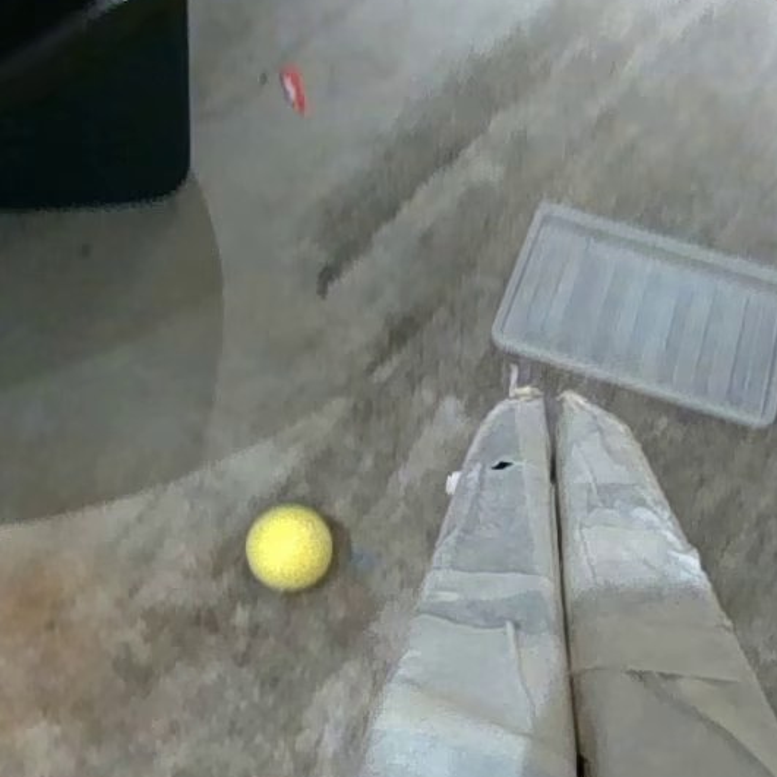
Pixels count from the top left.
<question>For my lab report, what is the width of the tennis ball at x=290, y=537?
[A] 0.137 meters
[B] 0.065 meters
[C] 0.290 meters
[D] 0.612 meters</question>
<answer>[B] 0.065 meters</answer>
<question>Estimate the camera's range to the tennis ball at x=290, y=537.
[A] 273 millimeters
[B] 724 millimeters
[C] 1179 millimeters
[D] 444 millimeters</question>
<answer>[B] 724 millimeters</answer>
